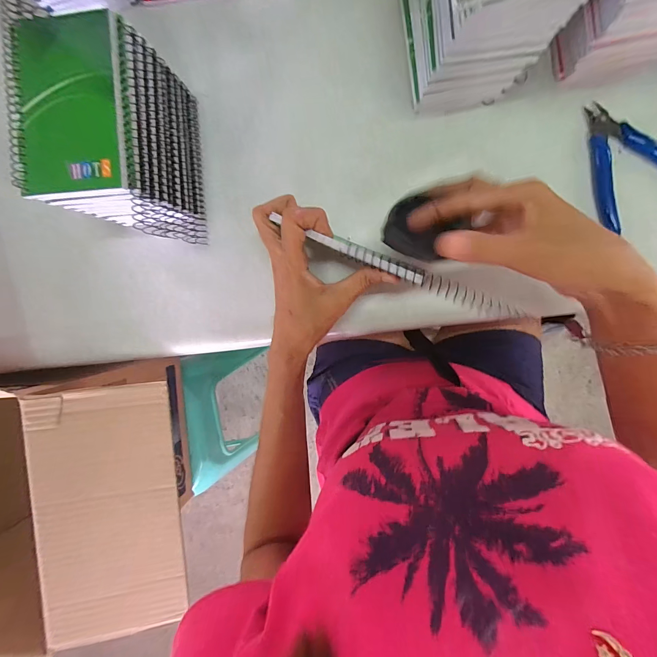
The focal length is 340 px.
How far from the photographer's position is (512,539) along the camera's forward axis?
179mm

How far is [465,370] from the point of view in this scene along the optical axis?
456mm

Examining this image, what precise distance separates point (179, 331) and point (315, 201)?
0.649ft

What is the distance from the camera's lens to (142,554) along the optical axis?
36.6 centimetres

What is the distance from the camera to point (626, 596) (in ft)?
0.48

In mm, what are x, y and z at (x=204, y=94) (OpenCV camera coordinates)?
(-126, -241, 341)

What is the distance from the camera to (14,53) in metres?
0.25

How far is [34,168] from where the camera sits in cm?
25.6

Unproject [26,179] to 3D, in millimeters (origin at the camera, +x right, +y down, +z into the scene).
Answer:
(-224, -111, 253)

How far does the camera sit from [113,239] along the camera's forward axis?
1.195 feet

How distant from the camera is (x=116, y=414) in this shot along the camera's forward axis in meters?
0.36

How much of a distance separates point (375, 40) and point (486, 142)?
0.15m

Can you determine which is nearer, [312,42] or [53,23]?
[53,23]

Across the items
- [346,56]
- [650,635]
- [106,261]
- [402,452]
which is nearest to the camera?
[650,635]

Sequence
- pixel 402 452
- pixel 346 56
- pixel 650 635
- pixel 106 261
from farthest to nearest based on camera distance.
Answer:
pixel 106 261 → pixel 346 56 → pixel 402 452 → pixel 650 635

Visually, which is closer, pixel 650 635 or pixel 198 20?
pixel 650 635

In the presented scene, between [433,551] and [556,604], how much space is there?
0.06 metres

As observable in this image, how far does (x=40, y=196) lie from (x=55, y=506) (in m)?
0.30

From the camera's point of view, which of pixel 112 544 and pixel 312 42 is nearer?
pixel 312 42

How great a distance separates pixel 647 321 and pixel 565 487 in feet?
0.41

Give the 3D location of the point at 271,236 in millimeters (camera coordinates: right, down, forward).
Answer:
(-46, -77, 276)

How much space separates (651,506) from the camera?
0.18 m

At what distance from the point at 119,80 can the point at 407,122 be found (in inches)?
9.75
